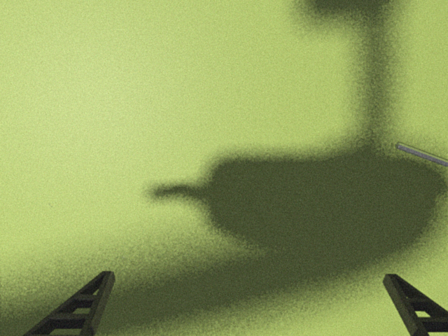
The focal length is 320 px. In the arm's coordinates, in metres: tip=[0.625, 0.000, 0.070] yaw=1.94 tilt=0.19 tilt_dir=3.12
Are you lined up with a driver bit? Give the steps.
Driver bit: pixel (421, 154)
Spot straight below the gripper: (231, 195)
Gap right in the picture ≈ 0.105 m
Gap up in the picture ≈ 0.024 m
Picture right, in the arm's axes = (cos(yaw), sin(yaw)) = (cos(1.94), sin(1.94)) = (-0.361, 0.933)
Picture up, in the arm's axes = (-sin(yaw), cos(yaw)) = (-0.933, -0.361)
Move = gap right * picture right + gap up * picture up = 0.105 * (-0.361, 0.933) + 0.024 * (-0.933, -0.361) = (-0.060, 0.089) m
New position = tip + move = (0.625, 0.000) + (-0.060, 0.089) = (0.565, 0.089) m
Length of the move = sqrt((-0.060)^2 + 0.089^2) = 0.107 m
Lined up (within 0.02 m)? 0.107 >= 0.02, so no
